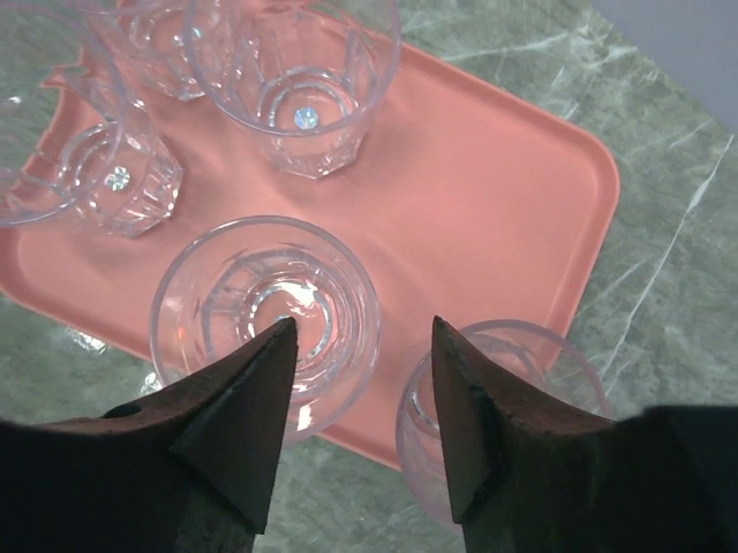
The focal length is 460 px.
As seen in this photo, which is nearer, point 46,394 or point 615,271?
point 46,394

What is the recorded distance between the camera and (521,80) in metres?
0.28

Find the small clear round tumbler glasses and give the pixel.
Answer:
(294, 69)

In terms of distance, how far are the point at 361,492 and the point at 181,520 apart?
20.4cm

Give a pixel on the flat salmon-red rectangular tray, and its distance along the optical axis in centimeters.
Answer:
[484, 196], 26.7 centimeters

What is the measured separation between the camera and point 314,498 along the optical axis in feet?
0.82

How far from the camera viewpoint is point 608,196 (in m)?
0.27

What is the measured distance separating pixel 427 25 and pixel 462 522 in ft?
0.90

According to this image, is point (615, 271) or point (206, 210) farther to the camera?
point (615, 271)

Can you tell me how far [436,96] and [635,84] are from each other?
13.1cm

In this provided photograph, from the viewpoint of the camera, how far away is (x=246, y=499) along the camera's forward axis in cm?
9.5

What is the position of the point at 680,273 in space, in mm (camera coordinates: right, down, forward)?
(188, -1, 279)

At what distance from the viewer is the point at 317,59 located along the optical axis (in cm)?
26.5

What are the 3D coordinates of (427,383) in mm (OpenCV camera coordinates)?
(28, 61, 255)

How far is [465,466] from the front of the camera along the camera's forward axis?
8.9 cm

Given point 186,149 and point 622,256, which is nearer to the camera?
point 186,149

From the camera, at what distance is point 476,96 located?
0.884ft

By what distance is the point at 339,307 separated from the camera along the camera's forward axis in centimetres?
24.9

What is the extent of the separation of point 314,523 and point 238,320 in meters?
0.12
